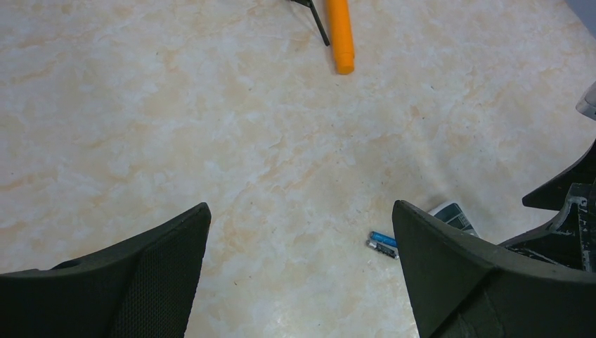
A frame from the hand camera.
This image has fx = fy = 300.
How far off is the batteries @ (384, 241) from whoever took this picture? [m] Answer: 0.388 meters
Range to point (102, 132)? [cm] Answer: 38.9 centimeters
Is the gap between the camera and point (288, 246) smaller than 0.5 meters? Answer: yes
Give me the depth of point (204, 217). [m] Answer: 0.138 meters
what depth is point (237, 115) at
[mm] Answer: 422 millimeters
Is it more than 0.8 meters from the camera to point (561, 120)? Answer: no
